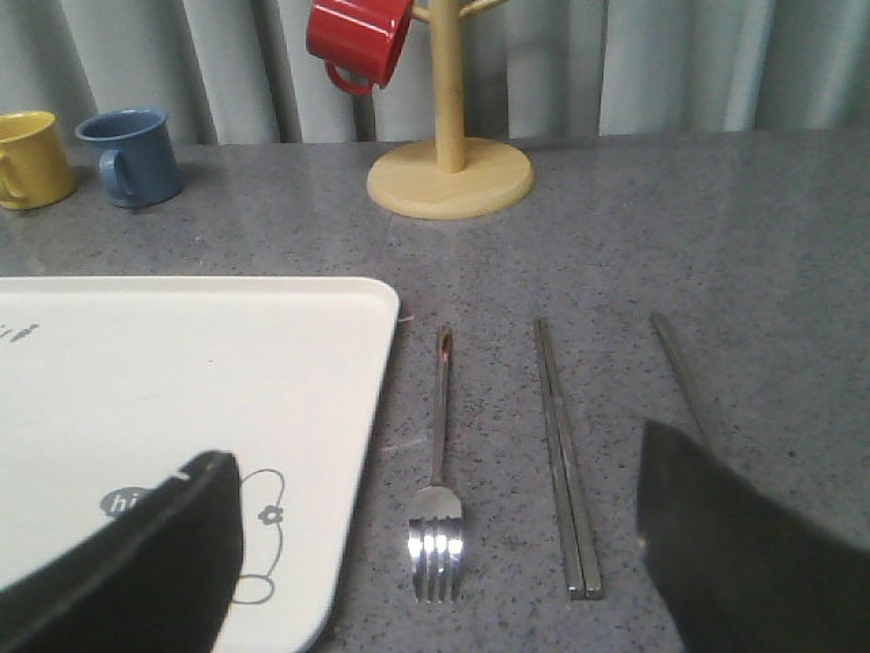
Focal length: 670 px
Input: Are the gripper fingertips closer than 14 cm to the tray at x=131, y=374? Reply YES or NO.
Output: NO.
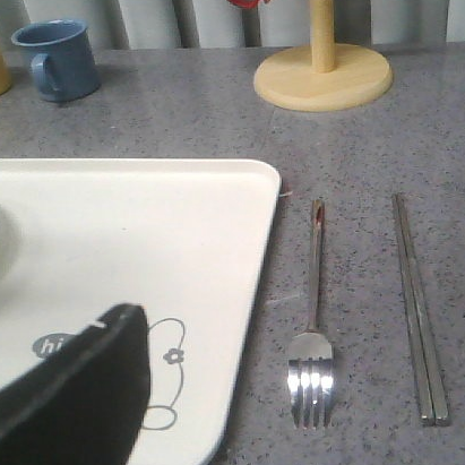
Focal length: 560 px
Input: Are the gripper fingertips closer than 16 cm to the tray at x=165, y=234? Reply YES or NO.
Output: NO.
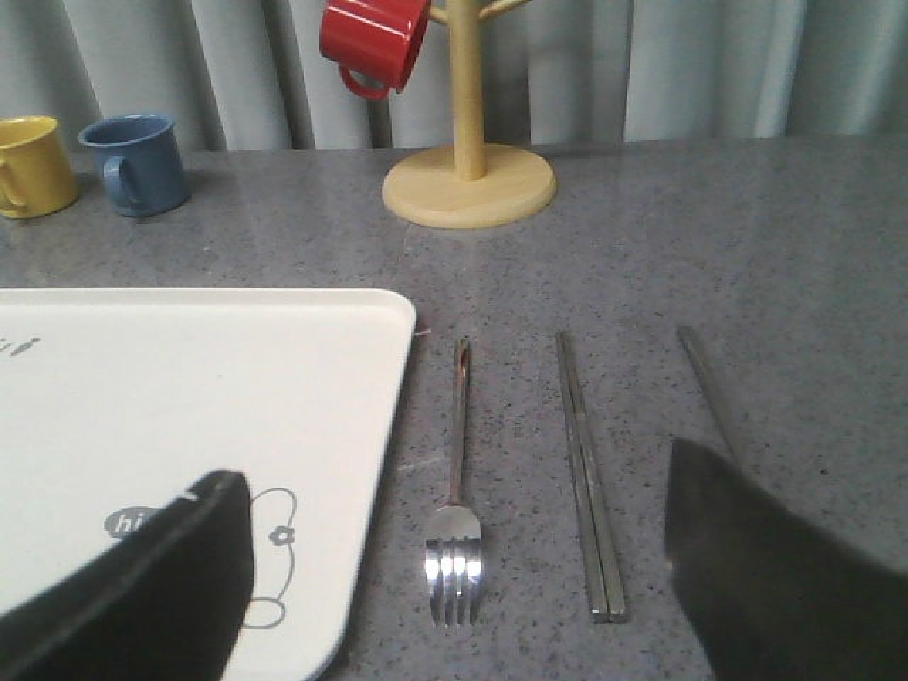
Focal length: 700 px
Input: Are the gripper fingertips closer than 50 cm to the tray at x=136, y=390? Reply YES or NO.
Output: YES.
